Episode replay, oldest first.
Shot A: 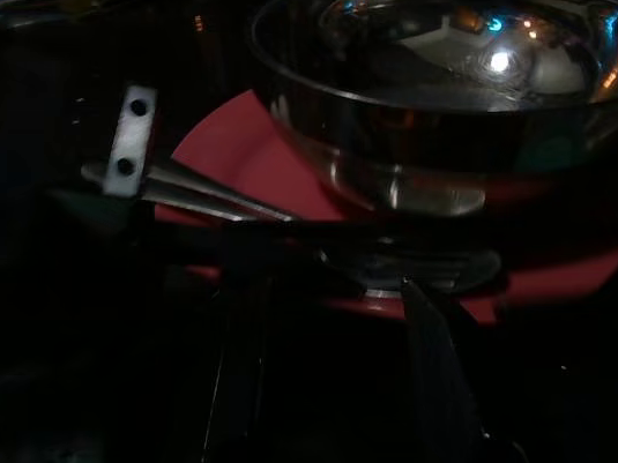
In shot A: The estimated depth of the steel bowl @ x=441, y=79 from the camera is 22.8 centimetres.
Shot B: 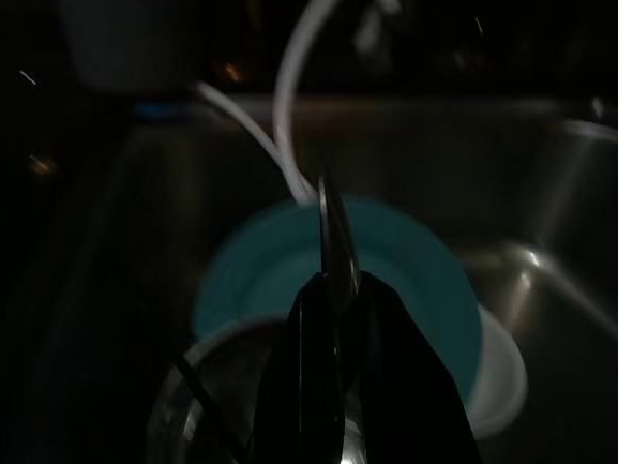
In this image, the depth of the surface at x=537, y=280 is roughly 50.1 centimetres.
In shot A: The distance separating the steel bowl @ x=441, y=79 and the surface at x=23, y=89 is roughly 32.0 centimetres.
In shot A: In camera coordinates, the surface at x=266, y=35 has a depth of 18.9 centimetres.
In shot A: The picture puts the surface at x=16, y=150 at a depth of 28.9 centimetres.
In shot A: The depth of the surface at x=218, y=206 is 19.8 centimetres.
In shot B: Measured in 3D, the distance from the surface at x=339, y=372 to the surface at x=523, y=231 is 50.2 centimetres.
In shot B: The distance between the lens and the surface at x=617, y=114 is 46.0 centimetres.
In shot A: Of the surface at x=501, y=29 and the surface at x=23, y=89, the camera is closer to the surface at x=501, y=29.
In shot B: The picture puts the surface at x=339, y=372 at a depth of 7.6 centimetres.
